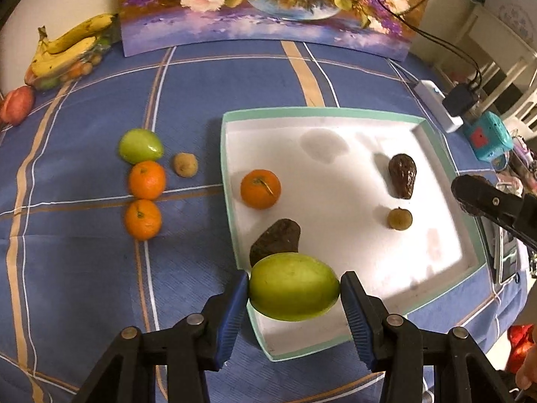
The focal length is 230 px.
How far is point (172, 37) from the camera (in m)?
0.268
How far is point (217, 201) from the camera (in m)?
0.209
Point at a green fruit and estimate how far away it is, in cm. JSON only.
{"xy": [289, 286], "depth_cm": 10.9}
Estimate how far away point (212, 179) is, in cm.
21.5
